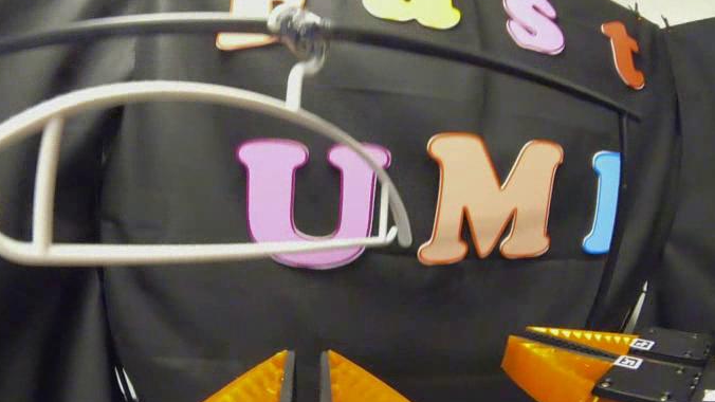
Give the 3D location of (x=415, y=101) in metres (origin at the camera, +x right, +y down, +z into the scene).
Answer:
(0.123, -0.232, 0.665)

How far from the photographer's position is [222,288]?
24.50 inches

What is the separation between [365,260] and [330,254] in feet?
0.23

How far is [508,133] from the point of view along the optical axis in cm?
67.5

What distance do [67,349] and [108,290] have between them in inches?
8.12

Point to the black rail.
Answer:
(462,52)

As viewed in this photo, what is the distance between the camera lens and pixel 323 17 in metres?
0.66

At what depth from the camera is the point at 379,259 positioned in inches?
26.08

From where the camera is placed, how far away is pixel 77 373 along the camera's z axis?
406 millimetres

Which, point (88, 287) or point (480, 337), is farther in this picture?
point (480, 337)

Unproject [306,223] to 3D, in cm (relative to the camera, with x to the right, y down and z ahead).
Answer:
(-10.1, 5.2, 66.5)

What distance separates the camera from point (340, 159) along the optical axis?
64.6 centimetres

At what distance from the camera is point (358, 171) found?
647 millimetres

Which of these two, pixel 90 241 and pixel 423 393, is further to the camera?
pixel 423 393

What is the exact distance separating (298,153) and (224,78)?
26.2cm

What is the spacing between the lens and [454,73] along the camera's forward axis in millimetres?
667

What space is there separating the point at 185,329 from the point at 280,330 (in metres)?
0.21
